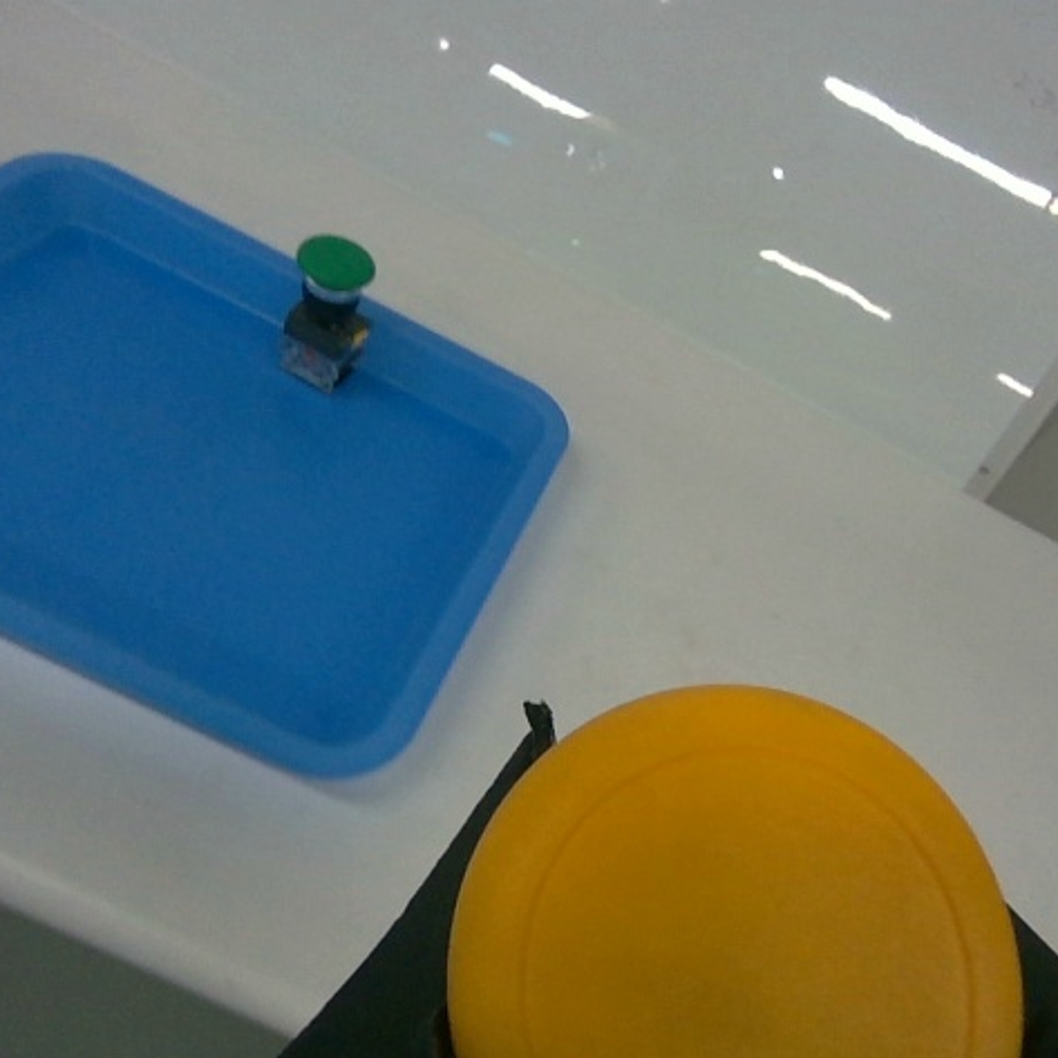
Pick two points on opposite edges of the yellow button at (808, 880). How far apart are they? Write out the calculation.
Actual size ≈ 3.9 cm
Edges: (464, 880), (996, 880)
Size in pixels = 996 - 464 = 532 px
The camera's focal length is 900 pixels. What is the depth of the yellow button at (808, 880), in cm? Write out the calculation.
Depth = focal length × actual size / size in pixels = 900 × 3.9 / 532 = 6.6 cm
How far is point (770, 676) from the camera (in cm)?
48.3
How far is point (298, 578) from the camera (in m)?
0.409
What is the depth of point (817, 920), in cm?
6.2
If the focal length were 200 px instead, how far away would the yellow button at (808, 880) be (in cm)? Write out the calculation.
Depth = focal length × actual size / size in pixels = 200 × 3.9 / 532 = 1.5 cm
